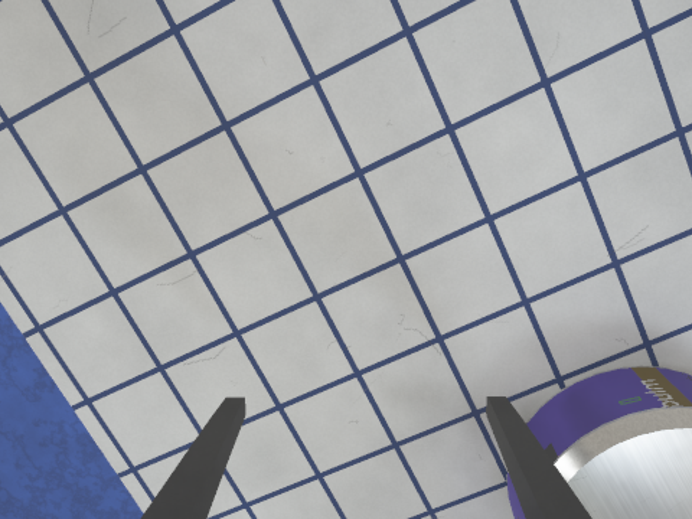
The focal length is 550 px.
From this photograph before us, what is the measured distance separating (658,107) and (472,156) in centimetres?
5.7

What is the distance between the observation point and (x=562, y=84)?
163 mm

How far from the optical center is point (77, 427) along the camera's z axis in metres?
1.183

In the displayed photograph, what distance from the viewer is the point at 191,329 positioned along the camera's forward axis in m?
0.193

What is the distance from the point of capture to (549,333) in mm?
183

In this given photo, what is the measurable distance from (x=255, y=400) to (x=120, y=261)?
0.218 ft

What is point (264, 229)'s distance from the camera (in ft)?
0.596

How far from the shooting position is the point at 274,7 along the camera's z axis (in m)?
0.164

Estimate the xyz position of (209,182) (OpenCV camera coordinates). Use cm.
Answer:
(-4.3, -2.5, 17.9)

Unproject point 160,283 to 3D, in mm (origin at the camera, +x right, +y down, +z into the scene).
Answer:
(-62, 8, 189)

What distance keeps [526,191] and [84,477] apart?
1309mm

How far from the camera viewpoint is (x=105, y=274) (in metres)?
0.190

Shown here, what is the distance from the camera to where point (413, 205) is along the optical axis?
0.176m

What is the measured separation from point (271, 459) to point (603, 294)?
130 millimetres
